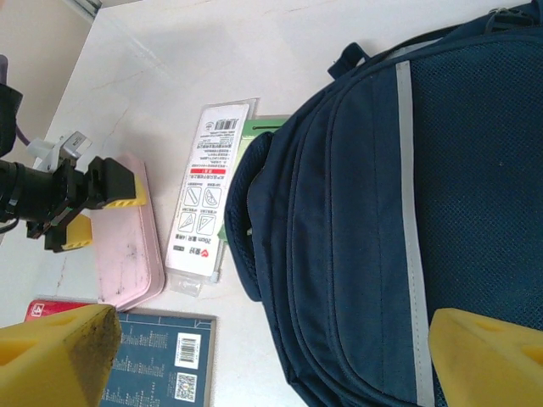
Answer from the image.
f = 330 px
1. If this image were displayed mirrored, would the pink case seen at column 125, row 239 show up on the right or left half?
A: left
B: right
B
2. Scanning the camera image from right to left, does the blue booklet show up earlier than the gripper?
A: no
B: yes
A
